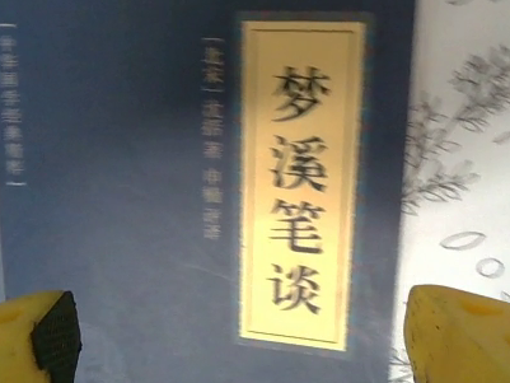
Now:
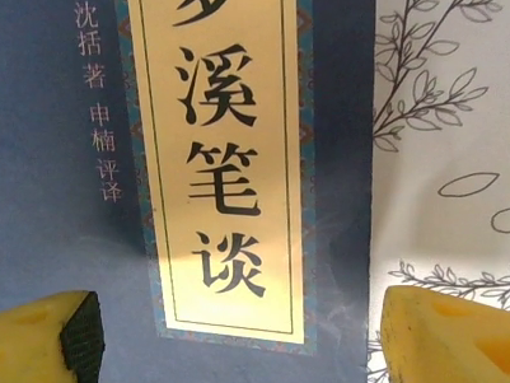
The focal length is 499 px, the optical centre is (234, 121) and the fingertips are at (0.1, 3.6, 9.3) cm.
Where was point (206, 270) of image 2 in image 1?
[276, 292]
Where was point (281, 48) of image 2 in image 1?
[346, 141]
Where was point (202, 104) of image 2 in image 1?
[287, 174]
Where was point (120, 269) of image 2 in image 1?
[209, 290]
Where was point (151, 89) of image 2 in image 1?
[252, 162]
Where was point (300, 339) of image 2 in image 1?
[342, 347]
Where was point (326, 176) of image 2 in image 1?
[369, 228]
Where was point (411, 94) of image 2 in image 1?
[426, 176]
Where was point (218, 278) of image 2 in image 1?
[285, 299]
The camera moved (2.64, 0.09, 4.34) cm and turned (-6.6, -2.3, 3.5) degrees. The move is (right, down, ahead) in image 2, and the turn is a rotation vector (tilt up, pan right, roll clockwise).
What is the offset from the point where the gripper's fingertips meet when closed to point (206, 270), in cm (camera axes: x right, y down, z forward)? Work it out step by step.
Same point in image 1: (276, 292)
Lens distortion: small
With the camera's turn undone = (276, 292) rotated by (6.6, 2.3, -3.5) degrees = (303, 227)
Parallax in x = 303 - 206 = 97 px
Pixels from centre = 303 - 234 = 69 px
Depth = (focal length × move right - pixels from centre × move ahead) / parallax = (499 × 2.64 - 69 × 4.34) / 97 = (1317.36 - 299.46) / 97 = 1017.9 / 97 = 10.5 cm
Right of the camera = (x - centre x) × depth / focal length = (206 - 234) × 10.5 / 499 = -0.6 cm
Down from the camera = (y - centre y) × depth / focal length = (270 - 121) × 10.5 / 499 = 3.1 cm
From the fingertips = (right, down, depth) - fingertips = (-0.6, 3.1, 10.5) - (0.1, 3.6, 9.3) = (-0.7, -0.5, 1.2) cm
Between the fingers? maybe
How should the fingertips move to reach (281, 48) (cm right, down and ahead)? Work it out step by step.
Same point in image 1: (346, 141)
Lens distortion: small
With the camera's turn undone = (346, 141) rotated by (6.6, 2.3, -3.5) degrees = (367, 76)
Parallax in x = 367 - 281 = 86 px
Pixels from centre = 367 - 234 = 133 px
Depth = (focal length × move right - pixels from centre × move ahead) / parallax = (499 × 2.64 - 133 × 4.34) / 86 = (1317.36 - 577.22) / 86 = 740.14 / 86 = 8.6 cm
Right of the camera = (x - centre x) × depth / focal length = (281 - 234) × 8.6 / 499 = 0.8 cm
Down from the camera = (y - centre y) × depth / focal length = (48 - 121) × 8.6 / 499 = -1.3 cm
From the fingertips = (right, down, depth) - fingertips = (0.8, -1.3, 8.6) - (0.1, 3.6, 9.3) = (0.7, -4.9, -0.7) cm
Between the fingers? no
